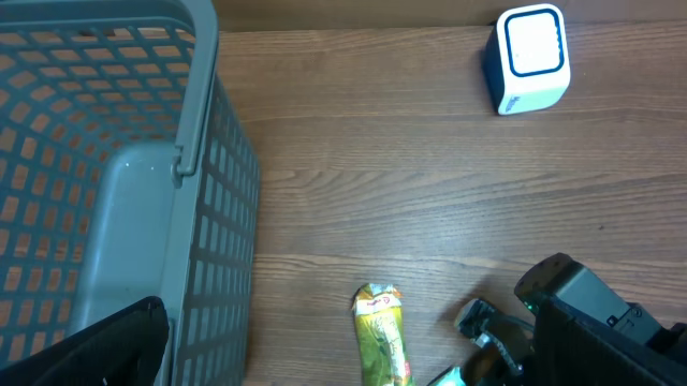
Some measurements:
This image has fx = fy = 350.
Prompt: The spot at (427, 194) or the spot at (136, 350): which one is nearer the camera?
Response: spot at (136, 350)

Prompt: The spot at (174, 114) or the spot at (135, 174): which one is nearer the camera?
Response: spot at (174, 114)

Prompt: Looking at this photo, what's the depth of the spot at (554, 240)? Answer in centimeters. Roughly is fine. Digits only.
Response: 47

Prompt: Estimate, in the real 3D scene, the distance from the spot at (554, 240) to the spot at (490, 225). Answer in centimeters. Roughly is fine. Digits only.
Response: 9

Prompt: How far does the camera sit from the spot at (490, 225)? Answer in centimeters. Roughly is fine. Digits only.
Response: 48

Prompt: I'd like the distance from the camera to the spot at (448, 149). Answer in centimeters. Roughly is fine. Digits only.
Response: 51

